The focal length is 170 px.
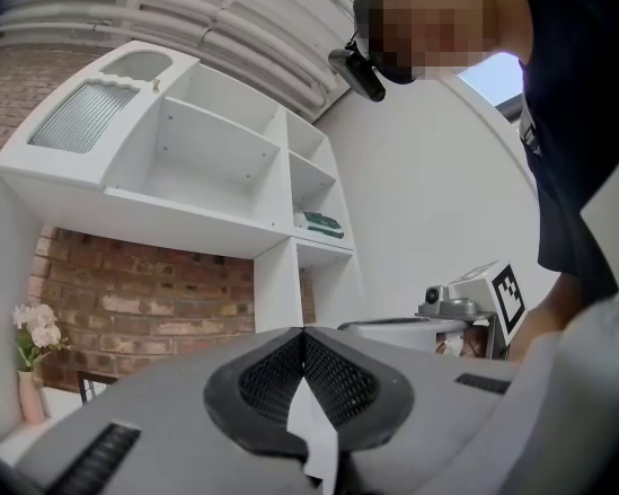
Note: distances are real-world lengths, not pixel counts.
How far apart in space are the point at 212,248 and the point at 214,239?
0.080 metres

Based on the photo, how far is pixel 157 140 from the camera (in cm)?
39.1

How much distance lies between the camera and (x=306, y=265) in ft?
2.417

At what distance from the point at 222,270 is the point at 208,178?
1.184 ft

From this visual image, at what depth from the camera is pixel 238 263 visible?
0.656 m

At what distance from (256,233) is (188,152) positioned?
1.407ft

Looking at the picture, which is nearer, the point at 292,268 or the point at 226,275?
the point at 292,268

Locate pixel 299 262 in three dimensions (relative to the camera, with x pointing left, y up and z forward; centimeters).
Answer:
(4.0, -5.8, 66.9)

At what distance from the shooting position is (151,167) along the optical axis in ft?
1.385

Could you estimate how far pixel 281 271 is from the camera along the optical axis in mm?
471

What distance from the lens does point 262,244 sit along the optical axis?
1.600 feet

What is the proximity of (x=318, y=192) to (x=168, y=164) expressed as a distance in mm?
659

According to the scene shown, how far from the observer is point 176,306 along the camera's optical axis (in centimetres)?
46.2

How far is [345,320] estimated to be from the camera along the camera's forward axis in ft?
2.047

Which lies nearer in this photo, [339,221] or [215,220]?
[215,220]

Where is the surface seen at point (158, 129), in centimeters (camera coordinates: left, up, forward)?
(47.9, 37.7, 35.8)

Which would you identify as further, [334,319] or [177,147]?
[334,319]
